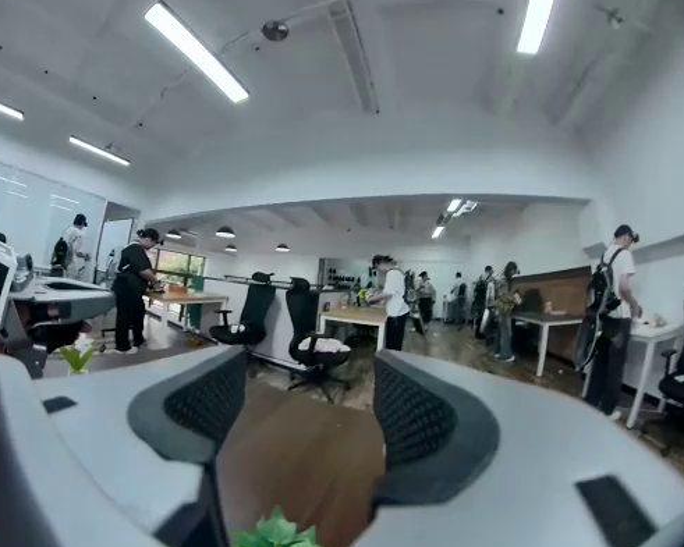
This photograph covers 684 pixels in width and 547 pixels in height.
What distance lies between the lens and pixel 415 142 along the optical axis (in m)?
2.236

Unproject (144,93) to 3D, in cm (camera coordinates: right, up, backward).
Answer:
(-290.4, 265.5, -161.5)

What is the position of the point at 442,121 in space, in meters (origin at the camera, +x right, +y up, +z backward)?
(1.311, 1.825, -2.138)

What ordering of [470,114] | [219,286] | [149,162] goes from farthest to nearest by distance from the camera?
[149,162] → [219,286] → [470,114]

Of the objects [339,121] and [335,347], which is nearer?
[335,347]

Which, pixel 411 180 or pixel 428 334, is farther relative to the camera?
pixel 428 334

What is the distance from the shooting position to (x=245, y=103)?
227.6 centimetres

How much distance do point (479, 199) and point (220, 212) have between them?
12.387 feet

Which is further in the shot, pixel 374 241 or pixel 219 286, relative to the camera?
pixel 374 241

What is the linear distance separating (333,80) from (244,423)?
10.283 ft

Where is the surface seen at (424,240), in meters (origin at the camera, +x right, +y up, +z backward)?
(2.137, 0.828, -5.311)

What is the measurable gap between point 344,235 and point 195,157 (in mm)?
4019

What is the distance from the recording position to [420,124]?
2.214 meters

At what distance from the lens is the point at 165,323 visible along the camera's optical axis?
186.0 cm

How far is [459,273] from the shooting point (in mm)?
5259

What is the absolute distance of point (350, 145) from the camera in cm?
244.2

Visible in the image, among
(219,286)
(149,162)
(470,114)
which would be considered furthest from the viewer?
(149,162)

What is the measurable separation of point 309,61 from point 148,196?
477.1 cm

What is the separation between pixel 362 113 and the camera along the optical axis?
239.5 centimetres

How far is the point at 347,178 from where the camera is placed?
8.025ft

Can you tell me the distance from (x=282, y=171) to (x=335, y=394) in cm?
287.9

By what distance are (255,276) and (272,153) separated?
1.875 meters

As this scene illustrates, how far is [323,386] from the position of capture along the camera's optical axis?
2.099 m
